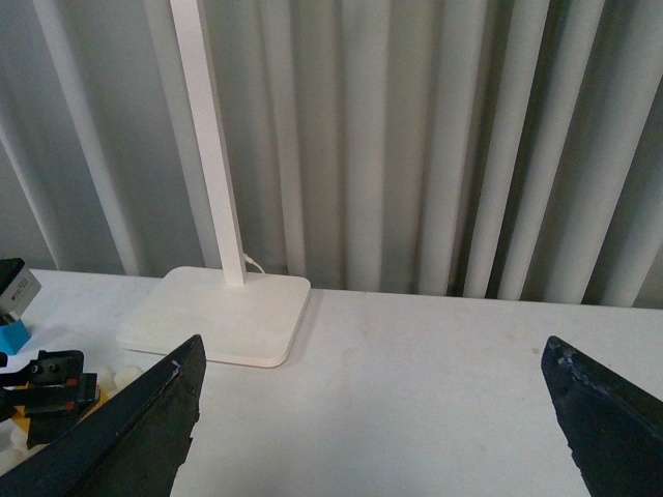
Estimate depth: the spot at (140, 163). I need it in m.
0.606
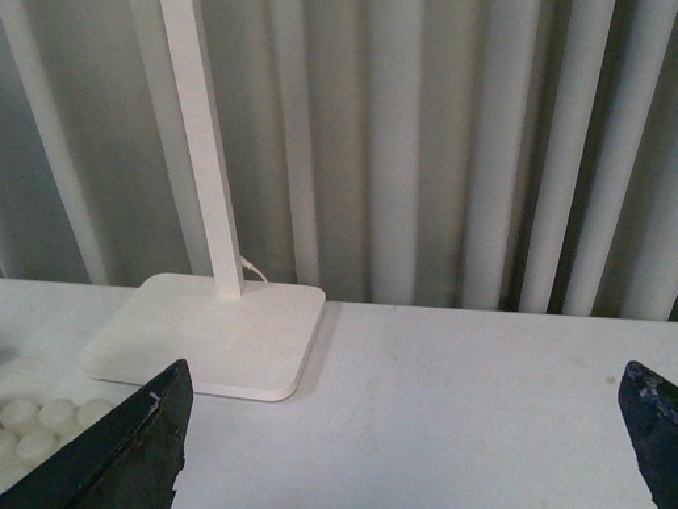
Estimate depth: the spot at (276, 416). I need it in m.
0.449
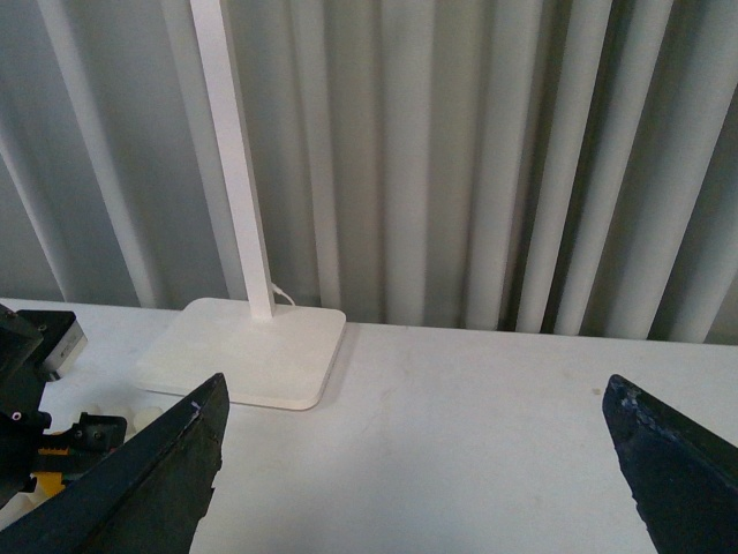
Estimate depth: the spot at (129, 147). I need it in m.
0.582
